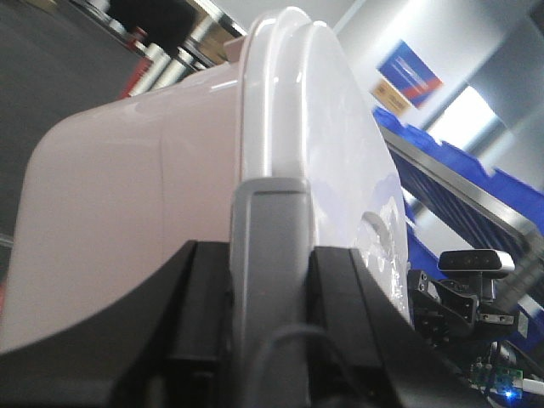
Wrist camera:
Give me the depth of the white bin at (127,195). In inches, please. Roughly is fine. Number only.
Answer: 7
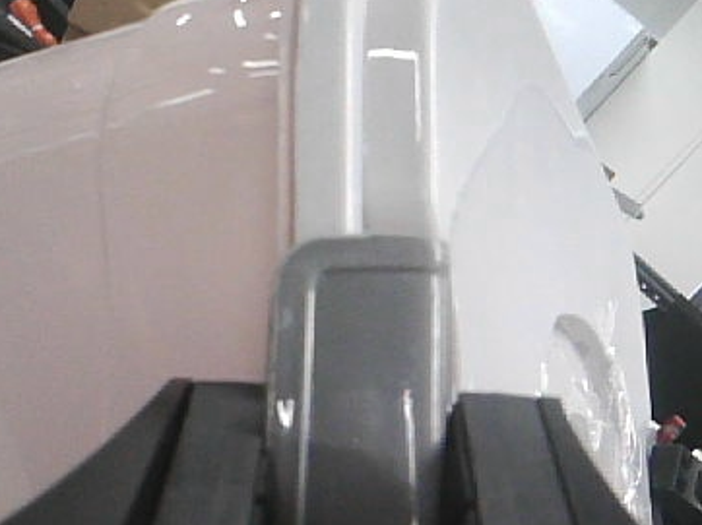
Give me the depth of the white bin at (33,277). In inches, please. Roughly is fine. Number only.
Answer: 6
